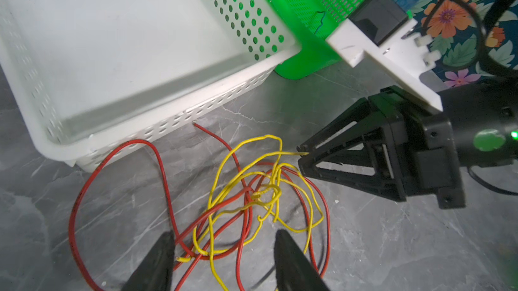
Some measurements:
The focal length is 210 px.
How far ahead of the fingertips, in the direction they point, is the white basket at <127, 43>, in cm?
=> Roughly 21.9 cm ahead of the tips.
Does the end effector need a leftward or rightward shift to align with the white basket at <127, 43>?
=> From what I can see, left.
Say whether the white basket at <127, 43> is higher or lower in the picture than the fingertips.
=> The white basket at <127, 43> is higher in the picture.
